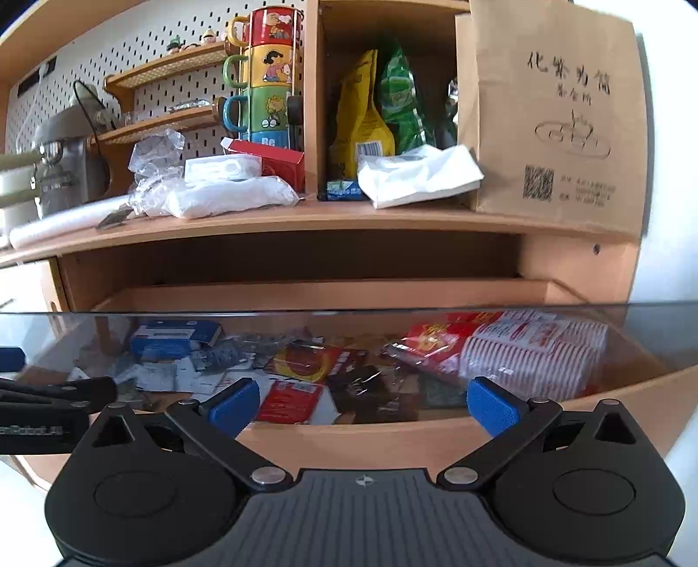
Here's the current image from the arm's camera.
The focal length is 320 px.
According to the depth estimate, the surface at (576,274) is three hundred ninety-eight millimetres from the camera.
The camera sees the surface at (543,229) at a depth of two hundred seventy-three millimetres.
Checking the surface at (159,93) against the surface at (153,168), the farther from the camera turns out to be the surface at (159,93).
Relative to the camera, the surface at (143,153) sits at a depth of two hundred eighty-five millimetres.
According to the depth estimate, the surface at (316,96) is three hundred twenty-six millimetres from the camera.
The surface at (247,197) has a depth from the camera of two hundred ninety-five millimetres.
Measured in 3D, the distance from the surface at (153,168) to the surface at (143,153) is twenty-seven millimetres.
